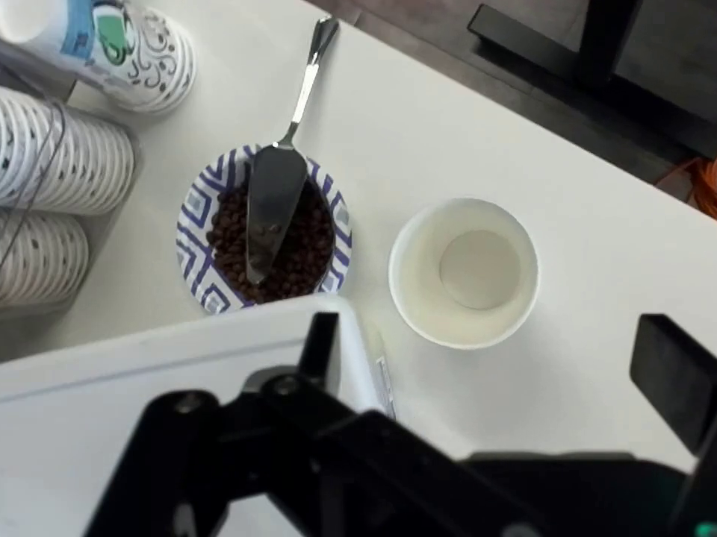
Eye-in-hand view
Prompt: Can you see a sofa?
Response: No

Prompt: What is the distance between the camera and point (24, 156)? I need it in metres. A rough figure will do.
Response: 0.40 metres

Prompt: Does this frame include the counter?
Response: Yes

Prompt: Out of the patterned bowl and point (84, 106), which one is the farther away?
Response: Point (84, 106)

Prompt: Point to any cup, then give the depth in metres.
Response: (464, 284), 0.41 metres

